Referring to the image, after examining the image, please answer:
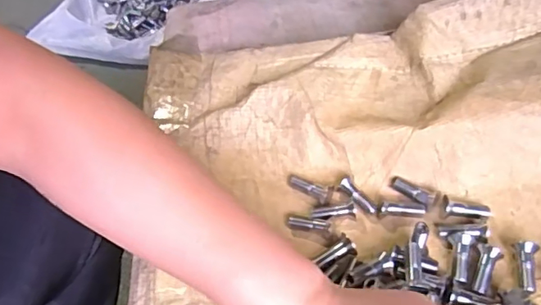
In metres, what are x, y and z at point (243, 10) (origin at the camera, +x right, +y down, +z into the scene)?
(-0.030, -0.163, 0.598)

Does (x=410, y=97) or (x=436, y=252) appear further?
(x=410, y=97)

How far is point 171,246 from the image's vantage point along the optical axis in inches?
10.59

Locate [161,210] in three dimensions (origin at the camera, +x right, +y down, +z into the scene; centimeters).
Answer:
(-5.6, 3.0, 26.8)

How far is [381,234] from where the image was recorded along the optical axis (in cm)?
40.9

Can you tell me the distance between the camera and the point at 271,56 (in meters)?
0.501

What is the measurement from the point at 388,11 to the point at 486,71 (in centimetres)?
17.3

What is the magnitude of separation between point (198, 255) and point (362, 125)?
21.5 cm

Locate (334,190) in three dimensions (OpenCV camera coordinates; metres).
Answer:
(0.052, 0.031, 0.427)

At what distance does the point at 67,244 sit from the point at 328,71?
0.853ft

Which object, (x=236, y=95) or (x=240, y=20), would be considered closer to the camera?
(x=236, y=95)

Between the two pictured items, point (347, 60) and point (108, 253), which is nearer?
point (108, 253)

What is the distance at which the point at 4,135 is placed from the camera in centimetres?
25.8

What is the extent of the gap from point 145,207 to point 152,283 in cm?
12.3

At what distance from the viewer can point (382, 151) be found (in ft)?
1.412

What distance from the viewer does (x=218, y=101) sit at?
47.0cm

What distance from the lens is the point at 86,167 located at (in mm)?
267

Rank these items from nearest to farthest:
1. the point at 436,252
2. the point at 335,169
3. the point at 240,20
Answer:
the point at 436,252
the point at 335,169
the point at 240,20

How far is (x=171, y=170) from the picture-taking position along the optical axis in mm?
280

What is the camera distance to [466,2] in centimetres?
47.1

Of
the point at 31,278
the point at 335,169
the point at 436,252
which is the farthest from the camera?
the point at 335,169

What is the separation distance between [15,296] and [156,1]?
0.884 meters

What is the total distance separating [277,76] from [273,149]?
0.070m
